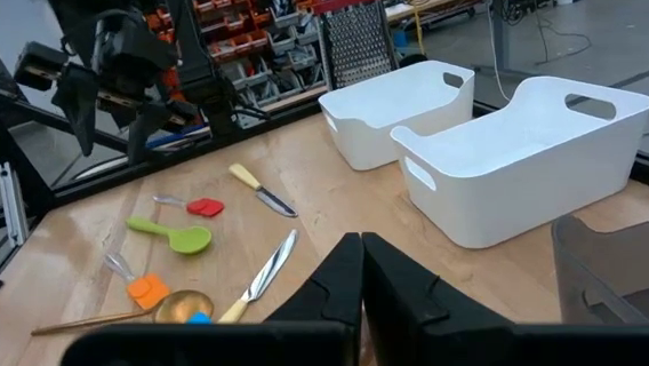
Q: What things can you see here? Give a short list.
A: Knives, spoons, silicone-headed utensils, white bins, a wooden table, robot parts
Q: I want the one farther from the camera, point (258, 211) or point (142, 280).
A: Point (258, 211).
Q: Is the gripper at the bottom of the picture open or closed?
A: Closed
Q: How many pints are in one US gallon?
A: 8 pints
Q: the depth at point (485, 105)?
A: About 54.6cm.
Q: Looking at this photo, what's the depth of point (235, 30)?
A: About 217.1cm.
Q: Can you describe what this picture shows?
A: A black gripper is over a wooden table with kitchen utensils on the left and white plastic bins on the right, with robot equipment and a cluttered workshop behind.
Q: Could you estimate how far the table at (338, 216) is from the camera?
A: About 42.4cm.
